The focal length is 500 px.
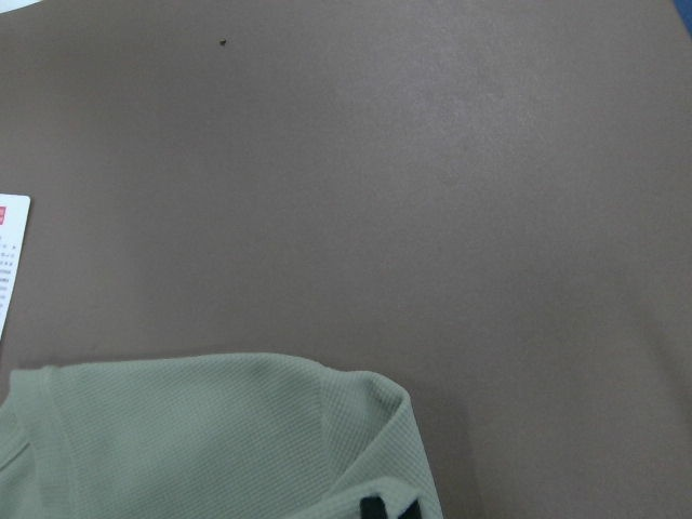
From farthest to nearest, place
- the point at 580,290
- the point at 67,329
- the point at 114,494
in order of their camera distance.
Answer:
the point at 67,329 → the point at 114,494 → the point at 580,290

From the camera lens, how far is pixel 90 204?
10.80 inches

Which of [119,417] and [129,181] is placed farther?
[129,181]

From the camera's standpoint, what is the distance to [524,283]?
0.22 m

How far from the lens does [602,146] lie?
8.92 inches

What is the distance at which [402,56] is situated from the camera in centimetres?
25.3

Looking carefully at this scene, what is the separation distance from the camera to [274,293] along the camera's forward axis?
24.5cm

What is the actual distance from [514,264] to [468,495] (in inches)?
4.02

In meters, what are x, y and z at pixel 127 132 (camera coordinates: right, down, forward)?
(-0.122, -0.070, 0.278)

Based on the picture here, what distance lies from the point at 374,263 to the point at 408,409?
0.227 ft

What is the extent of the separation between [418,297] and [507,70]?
0.12m

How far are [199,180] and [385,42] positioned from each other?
0.12 metres

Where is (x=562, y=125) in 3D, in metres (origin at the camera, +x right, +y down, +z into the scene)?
(0.100, -0.061, 0.232)

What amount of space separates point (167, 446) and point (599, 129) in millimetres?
251

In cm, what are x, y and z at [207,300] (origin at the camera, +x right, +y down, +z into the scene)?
(-7.1, 2.1, 25.1)

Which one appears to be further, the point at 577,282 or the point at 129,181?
the point at 129,181

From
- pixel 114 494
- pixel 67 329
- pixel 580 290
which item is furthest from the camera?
pixel 67 329

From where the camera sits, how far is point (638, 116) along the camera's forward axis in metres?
0.23

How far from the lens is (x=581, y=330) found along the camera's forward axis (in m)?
0.22

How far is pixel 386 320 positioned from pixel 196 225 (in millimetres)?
111

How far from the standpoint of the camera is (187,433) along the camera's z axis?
23.9 cm

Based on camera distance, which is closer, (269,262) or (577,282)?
(577,282)

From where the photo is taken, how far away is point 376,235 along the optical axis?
24.0cm
